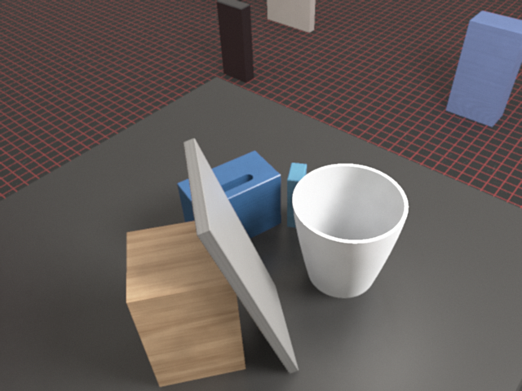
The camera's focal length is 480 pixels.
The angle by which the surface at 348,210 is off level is 80°.
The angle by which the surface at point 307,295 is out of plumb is 90°.
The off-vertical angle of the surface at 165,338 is 0°.
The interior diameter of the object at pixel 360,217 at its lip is 8.9 cm.
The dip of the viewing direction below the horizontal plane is 43°.
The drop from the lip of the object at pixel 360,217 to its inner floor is 8.6 cm.
